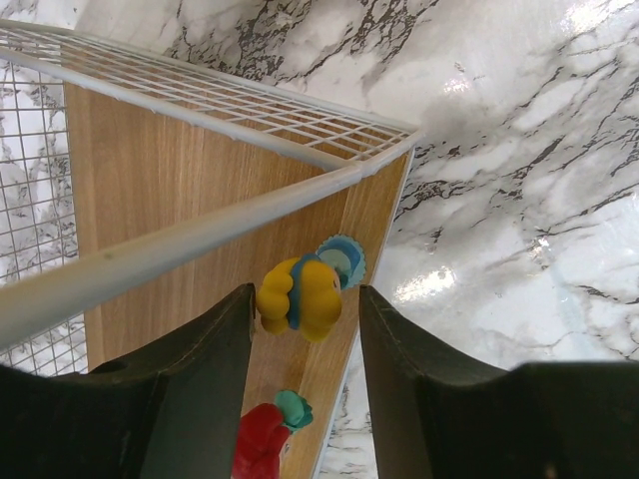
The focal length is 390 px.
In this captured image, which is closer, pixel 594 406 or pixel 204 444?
pixel 594 406

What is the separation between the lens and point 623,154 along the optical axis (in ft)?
0.440

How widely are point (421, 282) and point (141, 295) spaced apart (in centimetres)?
17.3

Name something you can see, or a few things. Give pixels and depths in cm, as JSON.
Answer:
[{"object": "red toy", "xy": [262, 444], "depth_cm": 18.2}, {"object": "board", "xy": [160, 200], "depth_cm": 21.0}, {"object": "yellow toy", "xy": [305, 296], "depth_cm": 13.6}]

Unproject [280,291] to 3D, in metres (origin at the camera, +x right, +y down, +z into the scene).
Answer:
(-0.015, 0.016, 0.135)

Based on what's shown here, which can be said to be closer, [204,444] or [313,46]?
[204,444]

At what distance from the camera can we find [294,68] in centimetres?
16.9

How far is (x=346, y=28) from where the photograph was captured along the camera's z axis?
0.509 feet

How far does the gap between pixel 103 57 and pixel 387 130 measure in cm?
12.6

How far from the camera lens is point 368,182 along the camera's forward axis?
0.160 meters

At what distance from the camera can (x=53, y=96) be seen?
0.233 metres

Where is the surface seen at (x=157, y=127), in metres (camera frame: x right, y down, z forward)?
(-0.082, -0.059, 0.194)

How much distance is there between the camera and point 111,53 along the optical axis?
0.178 meters

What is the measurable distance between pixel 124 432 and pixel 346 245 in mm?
124

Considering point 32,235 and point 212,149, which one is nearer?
point 212,149

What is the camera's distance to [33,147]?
25.7 centimetres

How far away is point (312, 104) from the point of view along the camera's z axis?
6.61 inches

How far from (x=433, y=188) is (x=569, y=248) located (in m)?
0.057
